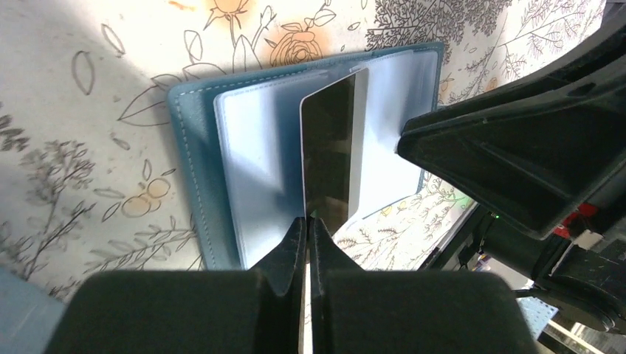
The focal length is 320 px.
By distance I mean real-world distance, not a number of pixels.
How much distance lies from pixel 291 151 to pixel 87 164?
7.6 centimetres

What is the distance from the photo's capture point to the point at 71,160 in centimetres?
10.2

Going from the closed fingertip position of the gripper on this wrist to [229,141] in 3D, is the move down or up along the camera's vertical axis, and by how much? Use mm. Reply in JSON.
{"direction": "up", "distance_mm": 33}

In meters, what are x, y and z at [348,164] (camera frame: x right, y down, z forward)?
(0.018, -0.008, 0.168)

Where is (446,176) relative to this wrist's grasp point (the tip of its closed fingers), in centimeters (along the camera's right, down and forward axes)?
(7.0, -2.1, 1.5)

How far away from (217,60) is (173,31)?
0.68 inches

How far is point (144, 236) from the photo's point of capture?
127mm

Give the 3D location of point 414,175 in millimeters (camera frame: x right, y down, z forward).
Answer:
(69, -4, 219)

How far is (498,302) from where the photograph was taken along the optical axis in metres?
0.03

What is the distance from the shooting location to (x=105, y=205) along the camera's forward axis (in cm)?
11.4

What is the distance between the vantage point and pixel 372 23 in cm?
15.3

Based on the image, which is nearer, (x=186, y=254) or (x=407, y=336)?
(x=407, y=336)

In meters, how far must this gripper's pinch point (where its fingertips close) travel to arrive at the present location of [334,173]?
0.03

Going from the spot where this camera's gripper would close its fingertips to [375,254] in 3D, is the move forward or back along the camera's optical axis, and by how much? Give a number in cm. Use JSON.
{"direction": "forward", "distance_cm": 9.5}

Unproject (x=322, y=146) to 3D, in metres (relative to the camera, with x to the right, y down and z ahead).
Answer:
(0.003, -0.016, 0.145)

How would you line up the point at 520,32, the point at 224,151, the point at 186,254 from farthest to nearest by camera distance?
1. the point at 520,32
2. the point at 186,254
3. the point at 224,151

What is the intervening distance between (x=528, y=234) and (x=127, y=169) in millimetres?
174

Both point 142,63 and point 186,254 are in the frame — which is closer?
point 142,63

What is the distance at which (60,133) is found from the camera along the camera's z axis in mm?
97

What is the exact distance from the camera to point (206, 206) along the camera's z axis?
5.19 inches

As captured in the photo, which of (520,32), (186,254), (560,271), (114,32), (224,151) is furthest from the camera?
(560,271)

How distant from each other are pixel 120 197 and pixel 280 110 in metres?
0.07

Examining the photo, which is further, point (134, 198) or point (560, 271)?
point (560, 271)

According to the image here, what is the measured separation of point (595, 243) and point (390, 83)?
0.384 feet

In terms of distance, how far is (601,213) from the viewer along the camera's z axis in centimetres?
13.8

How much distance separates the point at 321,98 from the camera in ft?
0.44

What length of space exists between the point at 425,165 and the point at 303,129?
0.243 ft
